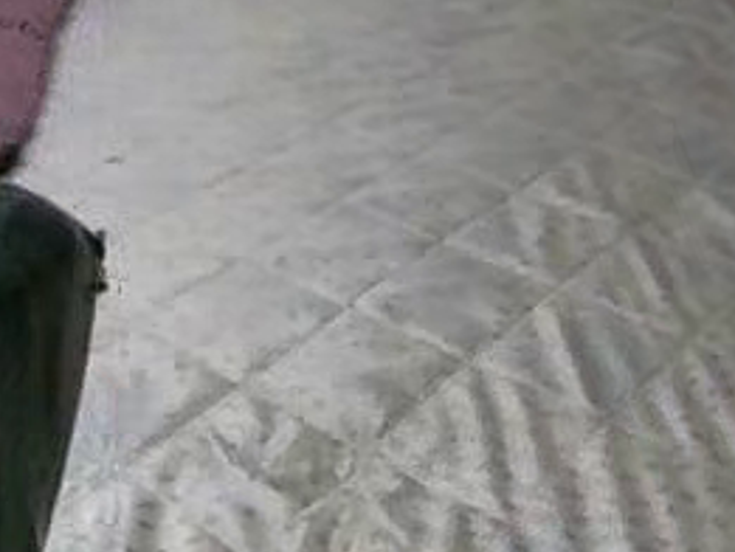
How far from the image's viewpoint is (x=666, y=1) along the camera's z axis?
3.774 feet

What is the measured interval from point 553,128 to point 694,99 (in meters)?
0.132

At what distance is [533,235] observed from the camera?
81.7cm

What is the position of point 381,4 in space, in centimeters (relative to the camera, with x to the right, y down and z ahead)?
(1.4, -28.2, 117.6)

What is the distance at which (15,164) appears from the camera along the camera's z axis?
36.64 inches

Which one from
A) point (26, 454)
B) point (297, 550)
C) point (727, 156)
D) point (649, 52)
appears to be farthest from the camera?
point (649, 52)

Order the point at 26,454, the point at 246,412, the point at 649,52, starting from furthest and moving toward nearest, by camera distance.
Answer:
the point at 649,52 → the point at 246,412 → the point at 26,454

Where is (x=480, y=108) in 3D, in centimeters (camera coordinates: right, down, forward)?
(9.6, -14.4, 97.8)

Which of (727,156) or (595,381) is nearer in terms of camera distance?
(595,381)

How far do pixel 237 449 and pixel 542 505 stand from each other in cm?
17.3

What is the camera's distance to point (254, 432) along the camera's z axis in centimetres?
66.8

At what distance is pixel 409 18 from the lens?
3.757 ft

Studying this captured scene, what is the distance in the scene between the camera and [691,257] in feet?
2.581

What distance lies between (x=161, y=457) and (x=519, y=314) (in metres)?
0.243

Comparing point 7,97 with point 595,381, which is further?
point 7,97

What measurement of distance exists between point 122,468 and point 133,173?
329mm

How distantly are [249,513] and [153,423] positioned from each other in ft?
0.312

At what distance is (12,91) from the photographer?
100.8 cm

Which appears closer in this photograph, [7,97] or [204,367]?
[204,367]

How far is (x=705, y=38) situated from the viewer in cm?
107.7

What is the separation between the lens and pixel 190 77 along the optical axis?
1049mm

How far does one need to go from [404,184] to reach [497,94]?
0.560ft

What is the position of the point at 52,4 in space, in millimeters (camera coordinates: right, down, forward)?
(-327, -281, 1175)
